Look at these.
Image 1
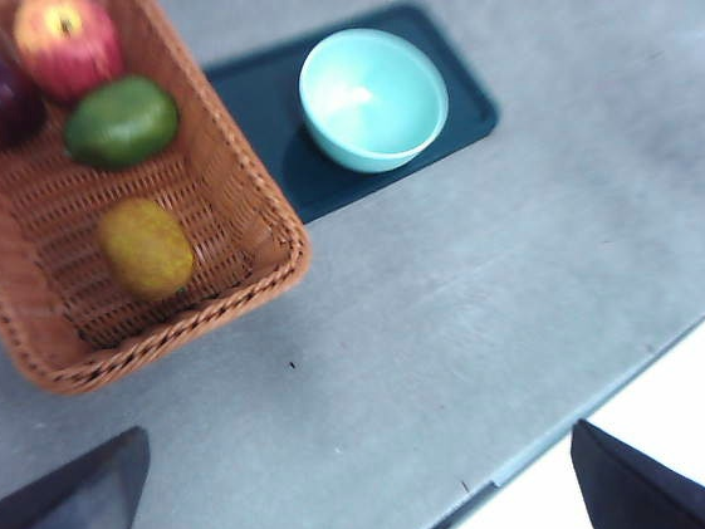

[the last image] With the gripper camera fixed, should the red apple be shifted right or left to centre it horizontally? Right
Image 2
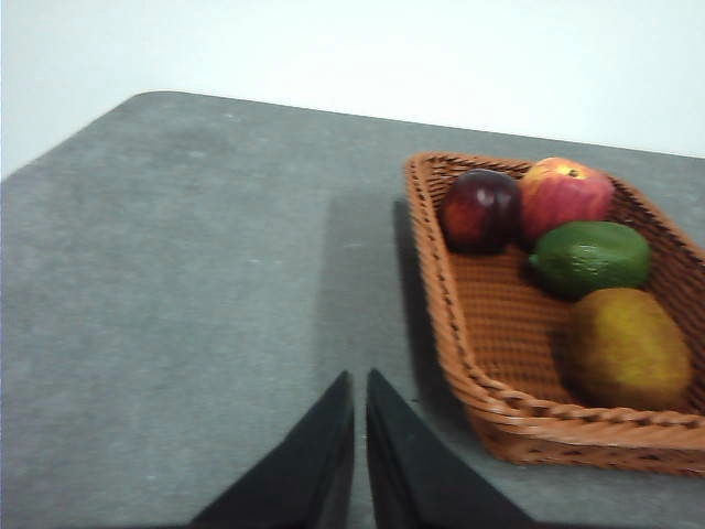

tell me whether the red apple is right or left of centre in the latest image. Right
